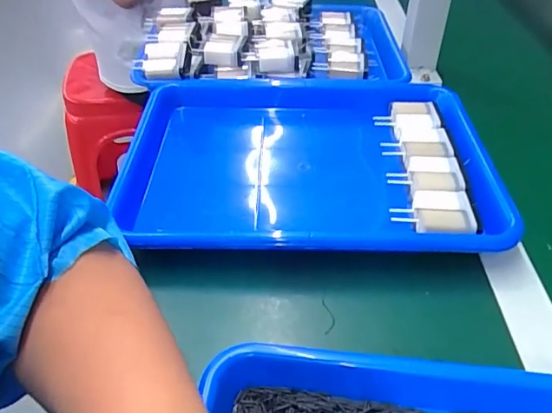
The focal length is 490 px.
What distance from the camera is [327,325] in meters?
0.354

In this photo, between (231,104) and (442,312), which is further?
(231,104)

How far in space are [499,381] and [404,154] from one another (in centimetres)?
22.8

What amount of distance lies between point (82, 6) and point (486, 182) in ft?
3.107

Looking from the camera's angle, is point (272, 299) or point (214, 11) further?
point (214, 11)

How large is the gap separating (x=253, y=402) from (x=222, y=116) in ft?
1.129

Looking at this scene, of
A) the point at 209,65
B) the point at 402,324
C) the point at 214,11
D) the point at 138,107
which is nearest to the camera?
the point at 402,324

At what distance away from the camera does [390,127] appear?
51.3 centimetres

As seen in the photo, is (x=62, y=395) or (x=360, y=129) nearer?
(x=62, y=395)

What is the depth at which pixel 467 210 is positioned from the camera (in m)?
0.400

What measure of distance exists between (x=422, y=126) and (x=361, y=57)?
0.553 ft

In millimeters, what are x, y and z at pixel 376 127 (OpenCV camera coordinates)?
(105, -83, 515)

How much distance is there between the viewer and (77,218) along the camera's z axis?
0.301 metres

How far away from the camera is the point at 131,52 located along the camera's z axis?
3.403 feet

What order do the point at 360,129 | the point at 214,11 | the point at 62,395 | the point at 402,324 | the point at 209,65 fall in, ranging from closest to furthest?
the point at 62,395
the point at 402,324
the point at 360,129
the point at 209,65
the point at 214,11

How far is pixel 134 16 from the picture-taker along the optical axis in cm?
96.2

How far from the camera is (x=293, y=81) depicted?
1.832ft

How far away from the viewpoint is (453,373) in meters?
0.294

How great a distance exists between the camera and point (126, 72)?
1.041 metres

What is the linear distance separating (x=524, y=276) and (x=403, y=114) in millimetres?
207

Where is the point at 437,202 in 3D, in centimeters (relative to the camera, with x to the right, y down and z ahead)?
(13.3, -0.3, 40.6)

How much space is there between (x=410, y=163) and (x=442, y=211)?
2.68 inches

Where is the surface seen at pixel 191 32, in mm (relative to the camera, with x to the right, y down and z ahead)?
(-111, -228, 642)
